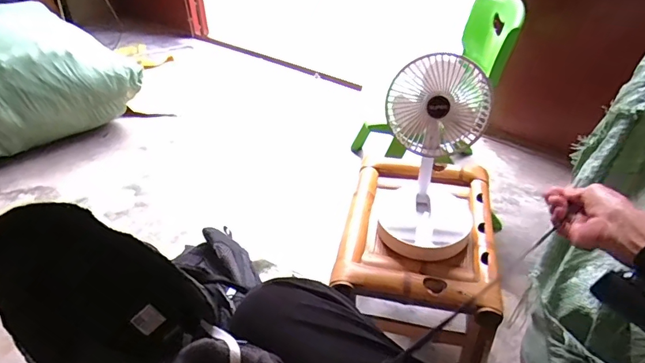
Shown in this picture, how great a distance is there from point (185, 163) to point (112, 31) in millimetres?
1293

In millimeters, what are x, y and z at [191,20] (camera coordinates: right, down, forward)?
(-677, -834, 2364)

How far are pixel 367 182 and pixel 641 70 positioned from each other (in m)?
0.502

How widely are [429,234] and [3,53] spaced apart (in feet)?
4.145

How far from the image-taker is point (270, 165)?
1591mm

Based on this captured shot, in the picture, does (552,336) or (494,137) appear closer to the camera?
(552,336)

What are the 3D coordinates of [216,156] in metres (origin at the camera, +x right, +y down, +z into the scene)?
(-0.359, -0.085, 1.543)

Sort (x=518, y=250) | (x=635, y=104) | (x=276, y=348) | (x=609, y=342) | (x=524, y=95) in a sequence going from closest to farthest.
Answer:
1. (x=276, y=348)
2. (x=609, y=342)
3. (x=635, y=104)
4. (x=518, y=250)
5. (x=524, y=95)

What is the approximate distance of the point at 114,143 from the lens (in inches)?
61.10

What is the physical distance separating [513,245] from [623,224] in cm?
73.4

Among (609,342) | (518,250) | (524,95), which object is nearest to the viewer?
(609,342)

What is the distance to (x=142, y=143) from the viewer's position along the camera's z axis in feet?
5.115

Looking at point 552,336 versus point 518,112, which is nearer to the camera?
point 552,336

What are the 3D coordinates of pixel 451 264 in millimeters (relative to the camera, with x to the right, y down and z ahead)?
(220, 141, 780)

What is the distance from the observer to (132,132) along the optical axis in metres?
1.603

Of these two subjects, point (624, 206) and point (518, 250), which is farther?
point (518, 250)

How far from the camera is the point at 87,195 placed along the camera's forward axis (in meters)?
1.338

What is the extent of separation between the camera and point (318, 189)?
63.79 inches

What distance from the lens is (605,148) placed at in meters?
0.728

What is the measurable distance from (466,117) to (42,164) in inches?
52.59

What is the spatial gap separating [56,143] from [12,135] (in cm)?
18.6

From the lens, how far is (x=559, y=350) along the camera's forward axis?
0.643 m

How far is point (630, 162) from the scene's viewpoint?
75.8cm
